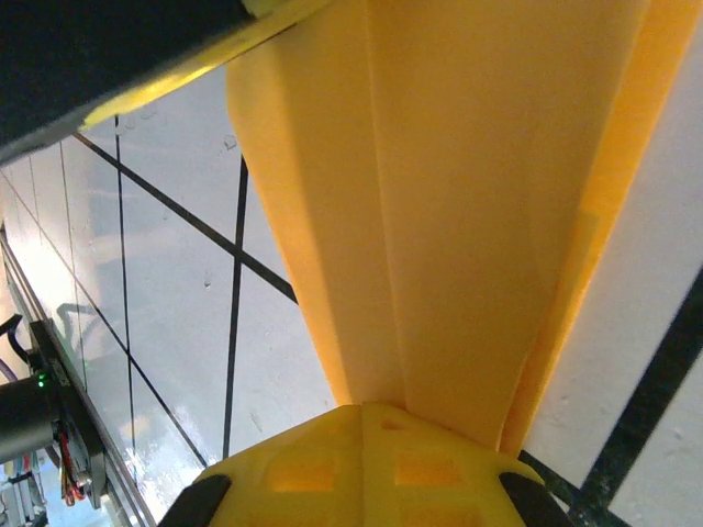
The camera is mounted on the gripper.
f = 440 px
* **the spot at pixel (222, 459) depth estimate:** 162 mm
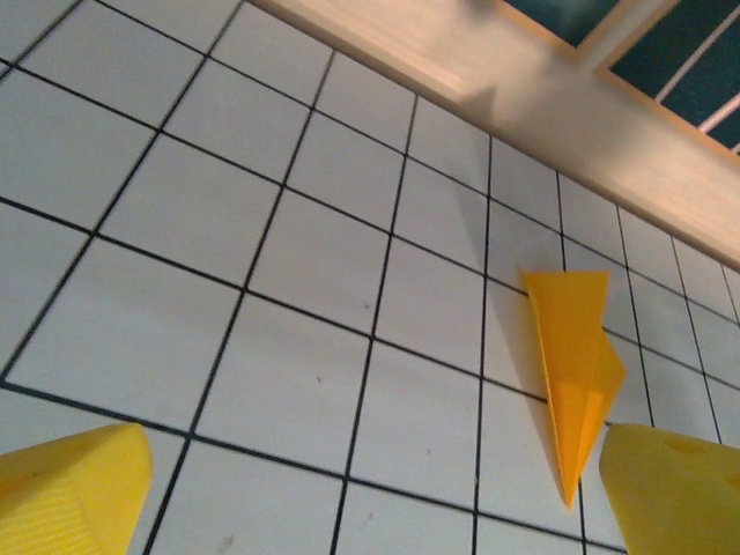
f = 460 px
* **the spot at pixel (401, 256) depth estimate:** 391 mm
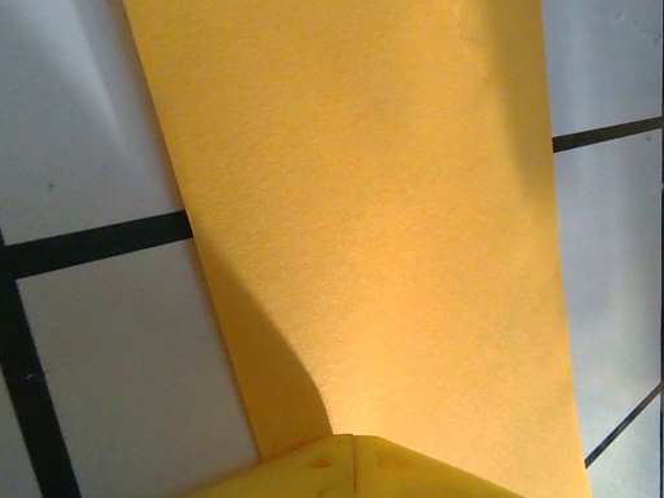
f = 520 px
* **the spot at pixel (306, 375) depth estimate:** 87 mm
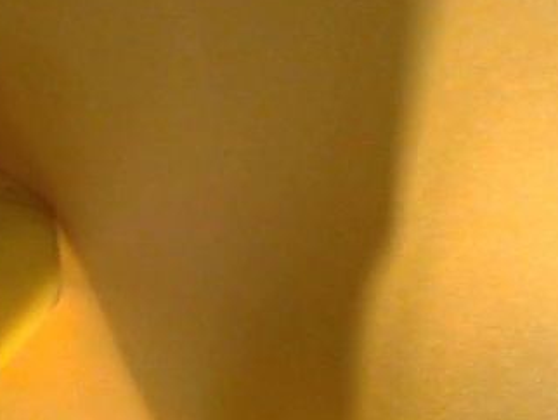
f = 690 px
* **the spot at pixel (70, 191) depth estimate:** 91 mm
